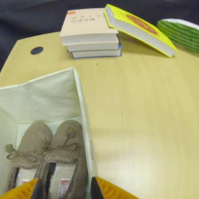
[request] am i right that the counter at pixel (174, 135) is further from camera than pixel (118, 76)
[reply] Nope
[request] Which is further into the scene, pixel (120, 33) or pixel (65, 100)?
[reply] Pixel (120, 33)
[request] If I drew a straight line from pixel (65, 100) to the counter at pixel (174, 135), how long would it be?
[reply] 10.9 inches
[request] Which is closest to the camera between pixel (72, 9) and pixel (16, 163)?
[reply] Pixel (16, 163)
